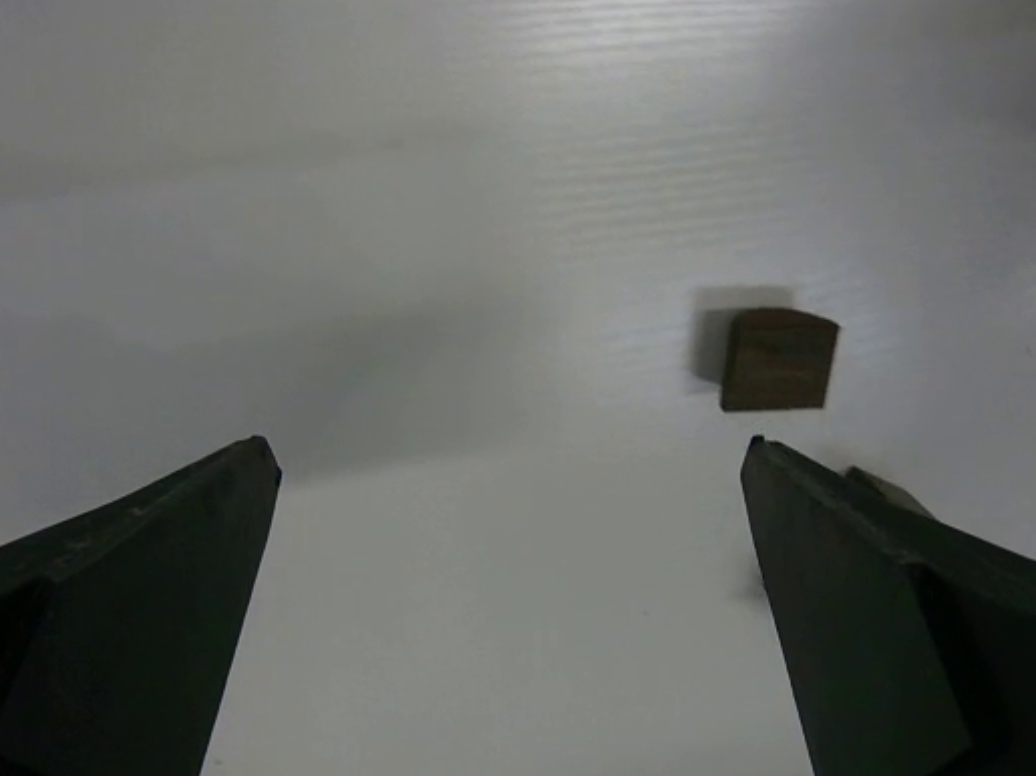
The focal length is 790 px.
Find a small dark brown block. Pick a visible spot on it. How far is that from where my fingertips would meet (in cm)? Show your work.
Where the fingertips would meet: pixel (504, 457), depth ≈ 14.9 cm
Small dark brown block: pixel (781, 352), depth ≈ 24.5 cm
Forward = object depth - fingertip depth = 24.5 - 14.9 = 9.6 cm
Right of the fingertips ≈ 8.2 cm
Down from the fingertips ≈ -2.0 cm
Distance = √(forward² + right² + down²) = √(9.6² + 8.2² + (-2.0)²) = 12.8 cm
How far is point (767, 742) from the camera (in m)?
0.341
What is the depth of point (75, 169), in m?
0.205
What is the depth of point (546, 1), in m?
0.209
